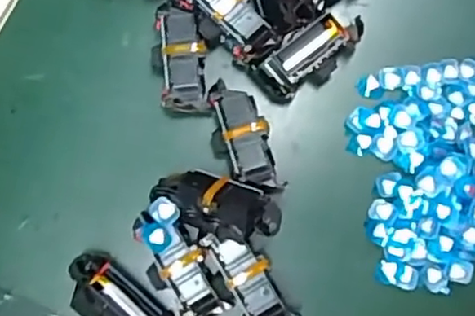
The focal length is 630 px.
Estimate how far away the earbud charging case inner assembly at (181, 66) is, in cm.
30.2
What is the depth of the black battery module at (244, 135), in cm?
29.7
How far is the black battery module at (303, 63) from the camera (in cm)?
30.1
